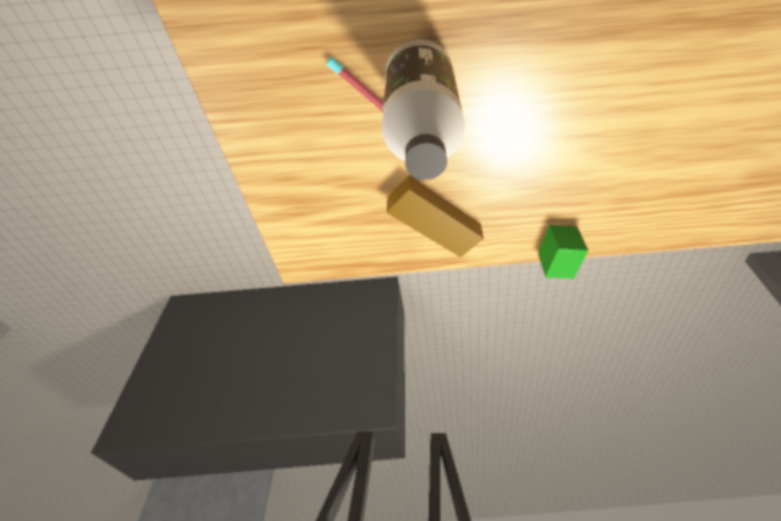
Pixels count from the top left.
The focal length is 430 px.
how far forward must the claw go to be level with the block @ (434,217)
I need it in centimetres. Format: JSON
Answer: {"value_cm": 35}
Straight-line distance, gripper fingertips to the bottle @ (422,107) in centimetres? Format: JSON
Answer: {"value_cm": 23}
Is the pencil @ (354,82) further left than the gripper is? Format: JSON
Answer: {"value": true}
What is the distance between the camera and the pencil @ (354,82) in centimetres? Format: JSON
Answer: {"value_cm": 40}
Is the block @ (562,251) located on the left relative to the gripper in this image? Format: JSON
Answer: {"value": false}
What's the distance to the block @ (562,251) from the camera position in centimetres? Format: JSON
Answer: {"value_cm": 52}
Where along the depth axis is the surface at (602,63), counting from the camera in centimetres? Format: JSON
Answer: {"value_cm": 41}
